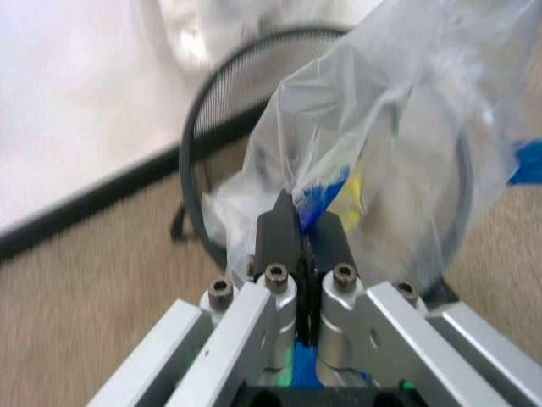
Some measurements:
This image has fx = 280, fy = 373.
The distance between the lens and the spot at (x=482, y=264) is 45 cm.
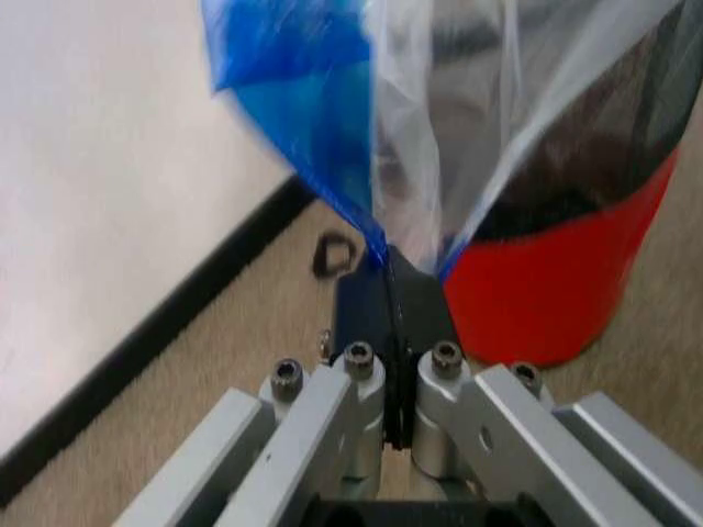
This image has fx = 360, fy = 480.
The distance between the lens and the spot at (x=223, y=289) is 52 cm.
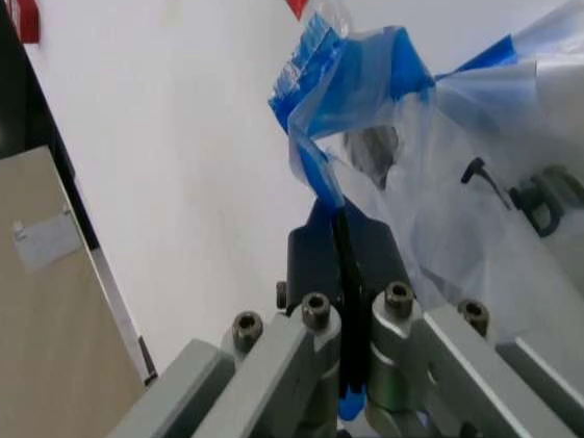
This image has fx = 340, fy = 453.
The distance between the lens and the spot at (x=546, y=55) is 21 cm.
